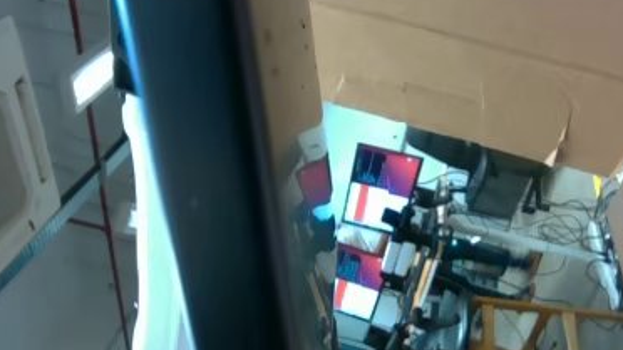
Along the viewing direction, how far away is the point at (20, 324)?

391 cm

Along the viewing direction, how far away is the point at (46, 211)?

343 cm

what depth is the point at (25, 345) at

399 cm

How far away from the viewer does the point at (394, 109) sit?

89 cm

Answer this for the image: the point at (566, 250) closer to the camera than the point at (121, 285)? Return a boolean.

true

